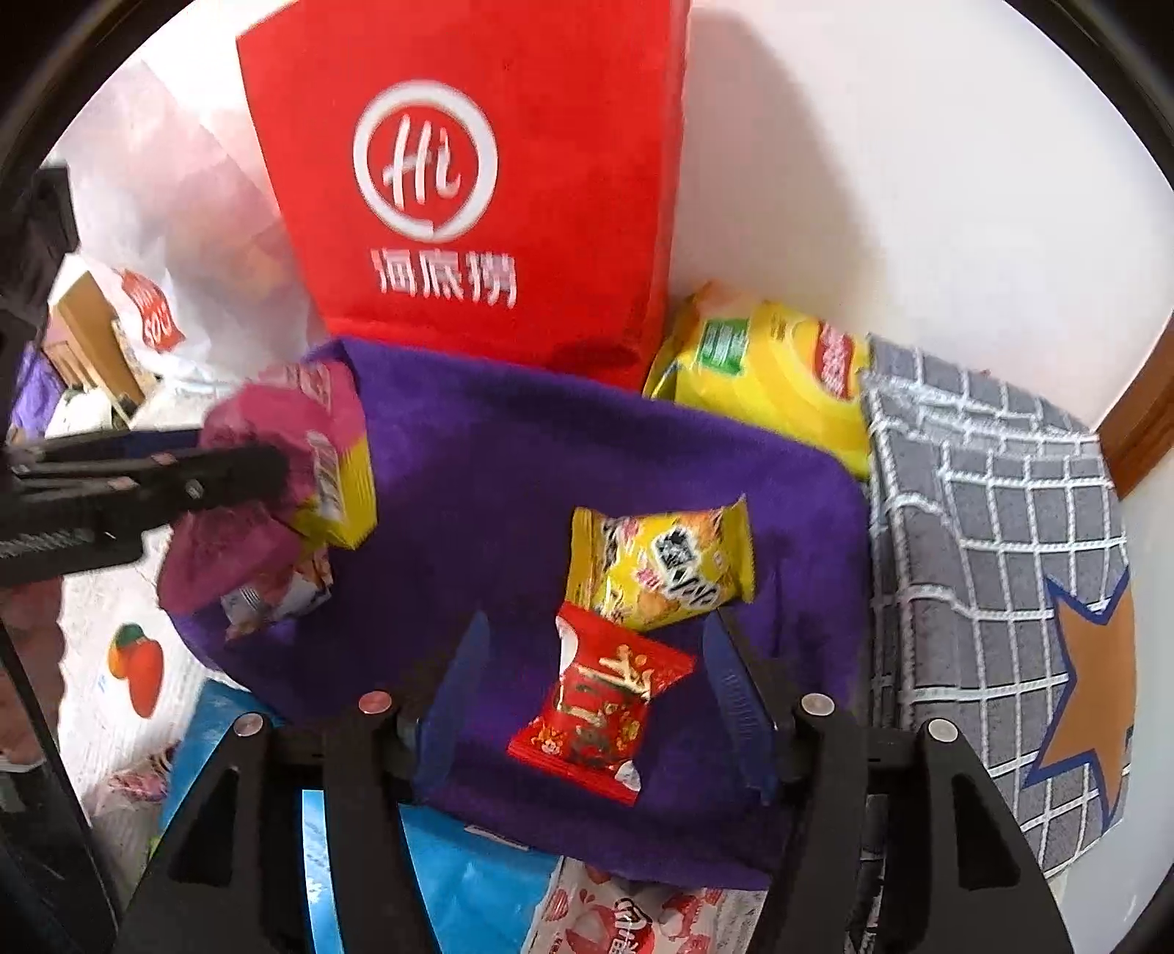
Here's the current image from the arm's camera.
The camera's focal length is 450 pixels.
The real width of the small yellow packet at <650, 571> is roughly 4.5 centimetres.
Measured end to end, the small yellow packet at <650, 571> is approximately 8.1 centimetres.
The straight-line distance between the grey checked cloth at <976, 525> and the red snack packet at <585, 737> is 24.1 centimetres.
Seen from the camera, the grey checked cloth at <976, 525> lies at a depth of 19.4 centimetres.
The small yellow packet at <650, 571> lies at roughly 16.9 centimetres from the camera.
